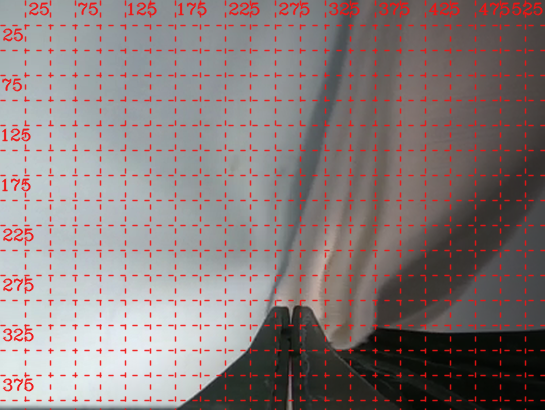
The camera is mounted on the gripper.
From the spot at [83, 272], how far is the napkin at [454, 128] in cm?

11.1 cm

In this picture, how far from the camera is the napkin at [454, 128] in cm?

15.6 cm

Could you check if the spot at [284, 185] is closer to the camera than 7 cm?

no

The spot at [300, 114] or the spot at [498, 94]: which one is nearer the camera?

the spot at [300, 114]

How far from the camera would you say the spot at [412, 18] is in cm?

13.3 cm

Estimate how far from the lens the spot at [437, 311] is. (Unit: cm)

19.5 cm

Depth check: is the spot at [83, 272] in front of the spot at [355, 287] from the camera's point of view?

yes

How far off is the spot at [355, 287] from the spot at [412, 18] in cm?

7.9 cm

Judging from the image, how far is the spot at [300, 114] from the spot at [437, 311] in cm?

10.4 cm

